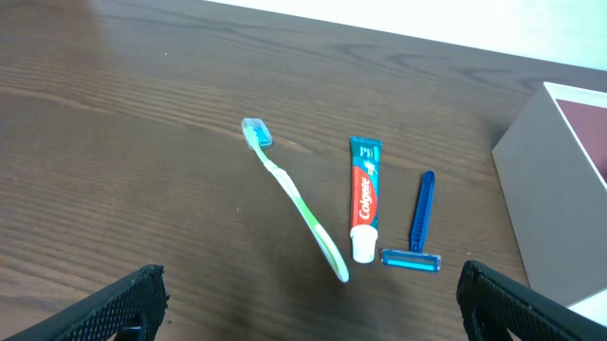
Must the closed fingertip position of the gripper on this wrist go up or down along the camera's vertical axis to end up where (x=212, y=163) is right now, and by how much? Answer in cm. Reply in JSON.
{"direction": "up", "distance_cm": 4.1}

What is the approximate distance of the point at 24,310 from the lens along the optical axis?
0.646 ft

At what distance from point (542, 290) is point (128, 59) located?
51.3cm

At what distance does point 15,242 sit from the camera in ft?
0.741

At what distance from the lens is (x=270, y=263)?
0.235m

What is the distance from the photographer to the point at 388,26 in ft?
1.809

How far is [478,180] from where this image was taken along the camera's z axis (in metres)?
0.319

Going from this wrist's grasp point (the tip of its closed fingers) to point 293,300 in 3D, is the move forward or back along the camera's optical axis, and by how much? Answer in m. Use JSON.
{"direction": "forward", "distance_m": 0.123}

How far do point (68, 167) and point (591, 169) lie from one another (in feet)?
1.360

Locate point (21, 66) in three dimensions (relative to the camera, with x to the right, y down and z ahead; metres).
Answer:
(-0.351, -0.129, 0.376)

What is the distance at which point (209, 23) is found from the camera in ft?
1.661

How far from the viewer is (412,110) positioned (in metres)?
0.393

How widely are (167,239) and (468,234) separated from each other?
0.835ft

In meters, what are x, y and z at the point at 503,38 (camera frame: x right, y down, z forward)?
(0.346, -0.233, 0.534)

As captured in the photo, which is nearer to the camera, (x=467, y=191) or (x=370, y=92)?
(x=467, y=191)

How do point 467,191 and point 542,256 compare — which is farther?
point 467,191

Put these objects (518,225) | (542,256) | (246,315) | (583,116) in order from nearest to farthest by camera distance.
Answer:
(246,315)
(542,256)
(518,225)
(583,116)

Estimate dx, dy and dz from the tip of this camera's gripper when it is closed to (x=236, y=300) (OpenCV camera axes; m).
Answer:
(-0.047, 0.057, 0.119)

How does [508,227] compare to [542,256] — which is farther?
[508,227]

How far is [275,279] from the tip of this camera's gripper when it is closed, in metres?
0.141

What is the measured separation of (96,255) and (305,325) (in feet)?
0.531

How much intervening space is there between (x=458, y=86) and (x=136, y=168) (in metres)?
0.430

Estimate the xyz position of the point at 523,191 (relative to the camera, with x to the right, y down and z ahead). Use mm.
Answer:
(197, 19, 277)

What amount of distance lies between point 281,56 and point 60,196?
1.060ft

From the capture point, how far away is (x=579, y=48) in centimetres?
52.7

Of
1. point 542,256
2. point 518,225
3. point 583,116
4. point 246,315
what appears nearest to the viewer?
point 246,315

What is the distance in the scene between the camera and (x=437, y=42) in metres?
0.546
